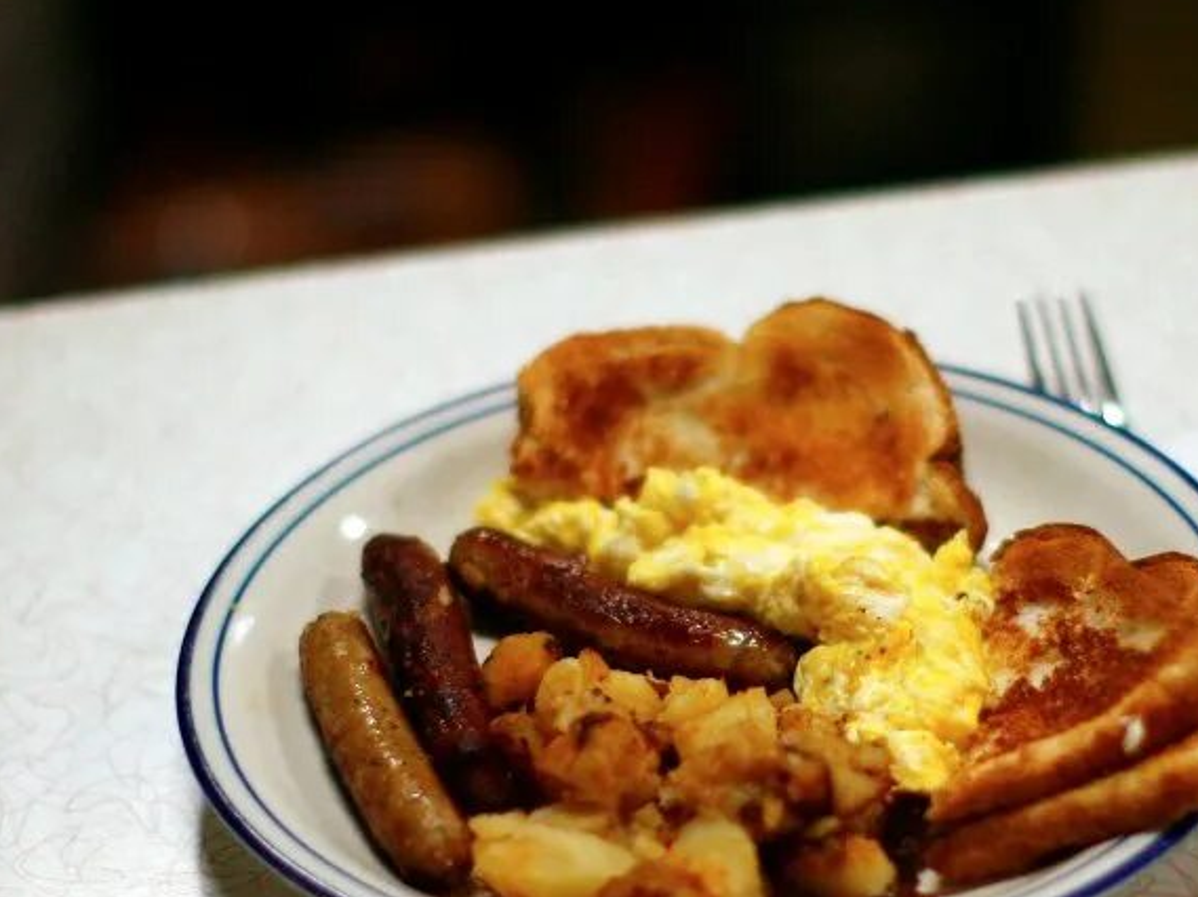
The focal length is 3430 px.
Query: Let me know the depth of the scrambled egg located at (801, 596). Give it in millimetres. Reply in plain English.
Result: The scrambled egg located at (801, 596) has a depth from the camera of 726 millimetres.
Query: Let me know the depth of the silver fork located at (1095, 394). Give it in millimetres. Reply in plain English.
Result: From where the picture was taken, the silver fork located at (1095, 394) is about 856 millimetres away.
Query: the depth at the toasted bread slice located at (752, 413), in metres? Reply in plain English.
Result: Measured from the camera, the toasted bread slice located at (752, 413) is 0.789 metres away.
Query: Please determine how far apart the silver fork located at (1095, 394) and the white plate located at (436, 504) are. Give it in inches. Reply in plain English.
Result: The distance of the silver fork located at (1095, 394) from the white plate located at (436, 504) is about 6.7 inches.
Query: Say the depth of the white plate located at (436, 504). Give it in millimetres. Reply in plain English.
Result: The distance from the camera to the white plate located at (436, 504) is 793 millimetres.
